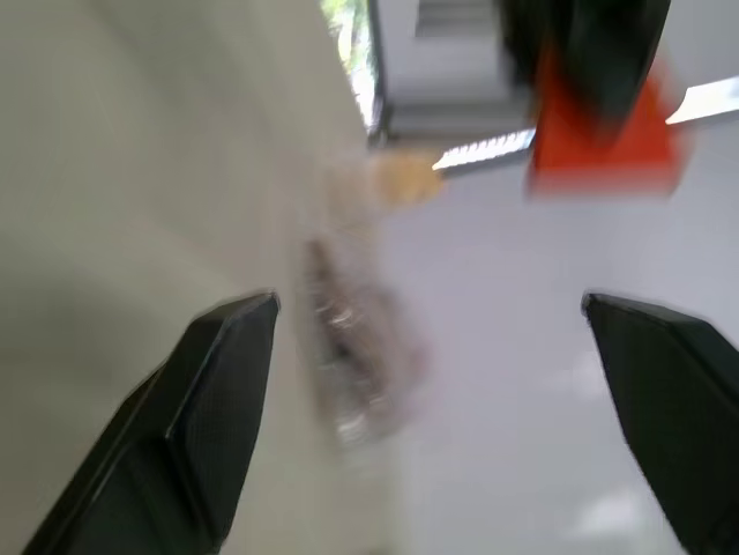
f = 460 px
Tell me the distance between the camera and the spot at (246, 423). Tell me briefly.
It's 80 mm away.
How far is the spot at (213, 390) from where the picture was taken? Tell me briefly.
Looks like 68 mm.
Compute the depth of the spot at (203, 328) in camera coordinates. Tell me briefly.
Close to 75 mm.
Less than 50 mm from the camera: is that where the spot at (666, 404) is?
no
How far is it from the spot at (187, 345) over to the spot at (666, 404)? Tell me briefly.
Around 77 mm, point to point.
